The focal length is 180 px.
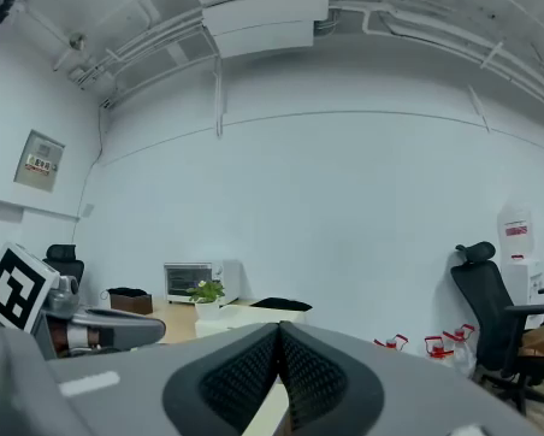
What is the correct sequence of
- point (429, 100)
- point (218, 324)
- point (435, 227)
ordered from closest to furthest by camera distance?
point (218, 324) < point (435, 227) < point (429, 100)

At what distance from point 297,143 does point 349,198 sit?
54.1 cm

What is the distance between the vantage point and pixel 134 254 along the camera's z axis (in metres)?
1.392

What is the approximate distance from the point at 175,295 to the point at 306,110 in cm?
160.7

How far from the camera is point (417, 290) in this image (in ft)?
3.061

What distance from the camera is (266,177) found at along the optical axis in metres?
1.282

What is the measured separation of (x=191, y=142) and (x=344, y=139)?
124.0 centimetres

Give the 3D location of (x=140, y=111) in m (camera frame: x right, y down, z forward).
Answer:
(-1.516, -1.255, 1.730)

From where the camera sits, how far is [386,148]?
45.73 inches

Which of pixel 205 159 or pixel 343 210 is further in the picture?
pixel 205 159

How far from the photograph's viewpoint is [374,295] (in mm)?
988

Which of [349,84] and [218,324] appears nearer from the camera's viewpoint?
[218,324]

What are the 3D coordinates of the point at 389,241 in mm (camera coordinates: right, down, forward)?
(756, 140, 1038)

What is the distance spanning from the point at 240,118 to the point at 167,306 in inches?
57.90

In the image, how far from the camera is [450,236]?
948mm

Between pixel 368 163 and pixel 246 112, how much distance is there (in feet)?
3.462

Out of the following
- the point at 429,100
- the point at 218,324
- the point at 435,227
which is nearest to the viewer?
the point at 218,324

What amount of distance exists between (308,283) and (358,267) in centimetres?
33.0

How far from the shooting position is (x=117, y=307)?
67.7 centimetres

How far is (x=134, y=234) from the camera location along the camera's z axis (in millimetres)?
1429

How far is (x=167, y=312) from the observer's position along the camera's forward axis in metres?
0.792

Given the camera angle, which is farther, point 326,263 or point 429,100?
point 429,100

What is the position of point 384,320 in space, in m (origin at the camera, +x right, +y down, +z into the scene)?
(0.724, 0.652, 0.939)
